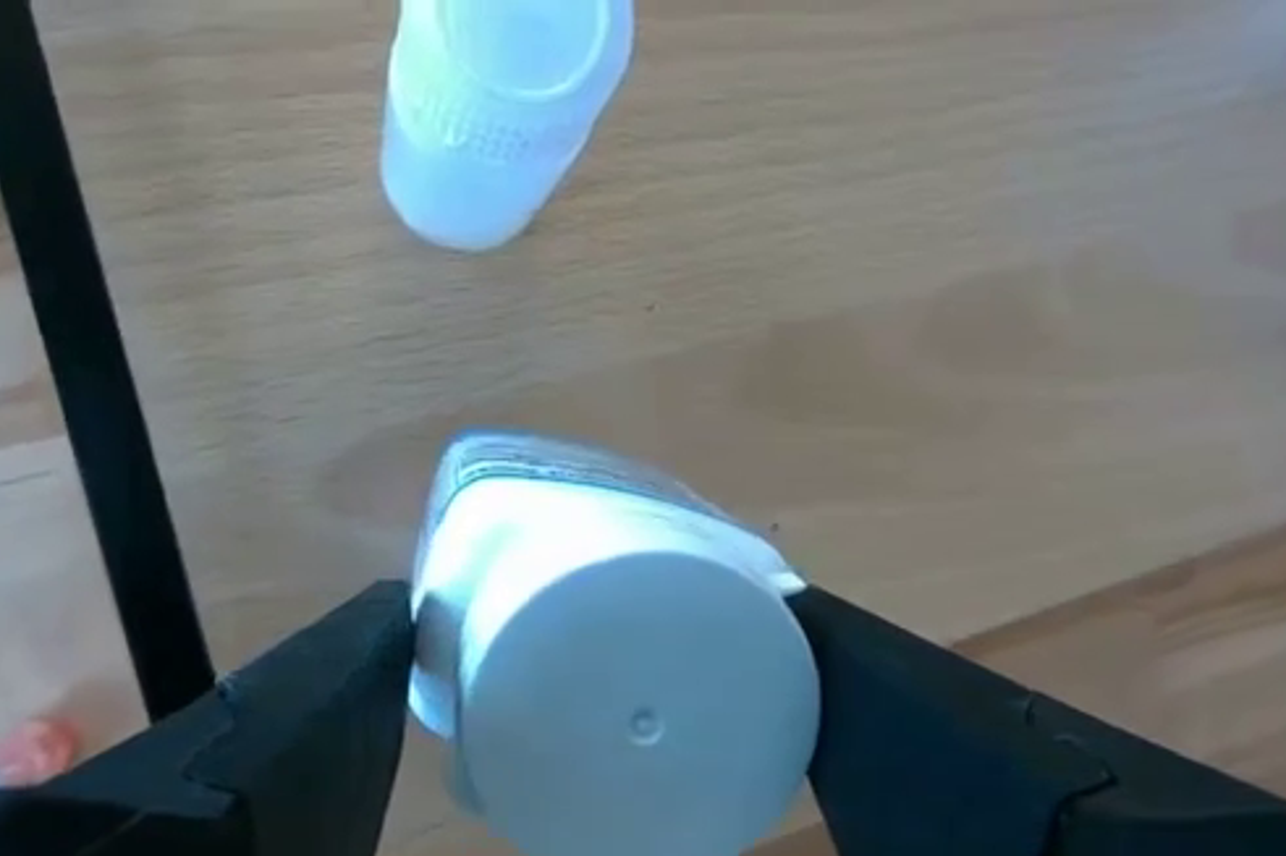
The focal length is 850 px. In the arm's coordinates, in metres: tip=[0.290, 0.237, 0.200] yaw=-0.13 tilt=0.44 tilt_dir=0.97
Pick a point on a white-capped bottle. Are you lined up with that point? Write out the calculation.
White-capped bottle: pixel (608, 695)
Spot straight below the gripper: (613, 627)
Gap right in the image ≈ -0.009 m
Gap up in the image ≈ -0.003 m
Image right, in the arm's axes = (cos(yaw), sin(yaw)) = (cos(-0.13), sin(-0.13)) = (0.992, -0.130)
Image up, in the arm's axes = (-sin(yaw), cos(yaw)) = (0.130, 0.992)
Move = gap right · image right + gap up · image up = -0.009 · (0.992, -0.130) + (-0.003) · (0.130, 0.992) = (-0.009, -0.002) m
New position = tip + move = (0.290, 0.237) + (-0.009, -0.002) = (0.281, 0.235) m
Length of the move = √((-0.009)² + (-0.002)²) = 0.009 m
Lined up (within 0.02 m)? 0.009 < 0.02, so yes
